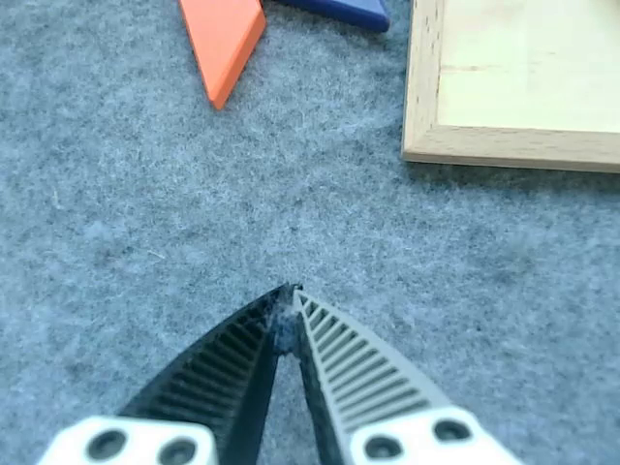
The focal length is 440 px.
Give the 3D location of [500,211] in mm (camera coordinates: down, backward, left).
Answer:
(-6, -133, -57)

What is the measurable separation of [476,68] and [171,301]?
0.391 ft

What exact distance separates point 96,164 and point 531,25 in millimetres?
145

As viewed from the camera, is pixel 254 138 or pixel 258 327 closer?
pixel 258 327

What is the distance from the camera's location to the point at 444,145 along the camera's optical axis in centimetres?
12.9

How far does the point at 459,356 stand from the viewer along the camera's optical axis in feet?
0.423

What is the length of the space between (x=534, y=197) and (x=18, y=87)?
17.3cm

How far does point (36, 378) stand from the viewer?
139mm

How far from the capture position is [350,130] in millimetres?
140

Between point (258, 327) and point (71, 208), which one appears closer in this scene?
point (258, 327)

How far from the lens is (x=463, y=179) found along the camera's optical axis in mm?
135

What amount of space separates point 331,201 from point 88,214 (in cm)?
8.0

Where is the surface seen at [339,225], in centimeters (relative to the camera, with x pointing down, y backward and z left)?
(-0.2, -13.6, -0.9)

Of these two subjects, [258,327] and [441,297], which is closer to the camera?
[258,327]

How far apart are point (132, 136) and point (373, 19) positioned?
0.086m

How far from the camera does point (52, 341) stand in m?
0.140

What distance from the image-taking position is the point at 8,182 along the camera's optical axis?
5.80 inches

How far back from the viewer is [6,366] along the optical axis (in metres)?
0.140

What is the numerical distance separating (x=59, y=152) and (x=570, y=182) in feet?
0.534

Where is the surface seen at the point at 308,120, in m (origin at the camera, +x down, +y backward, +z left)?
(-0.036, -0.141, 0.001)

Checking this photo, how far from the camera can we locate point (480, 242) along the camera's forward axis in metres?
0.132
